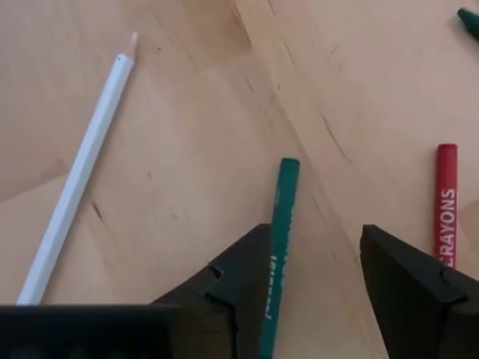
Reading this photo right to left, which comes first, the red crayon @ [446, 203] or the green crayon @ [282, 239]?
the red crayon
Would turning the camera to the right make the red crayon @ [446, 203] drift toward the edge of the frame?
no
